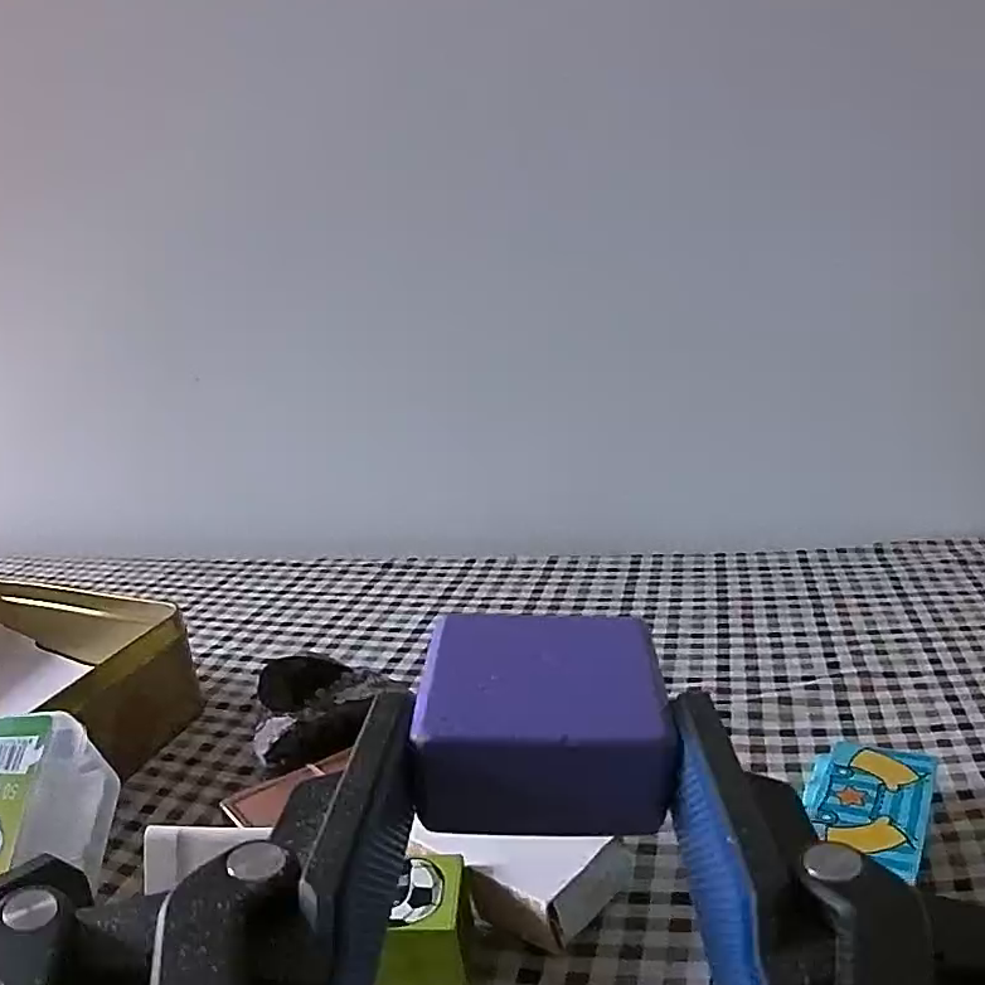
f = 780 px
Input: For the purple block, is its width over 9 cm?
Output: No.
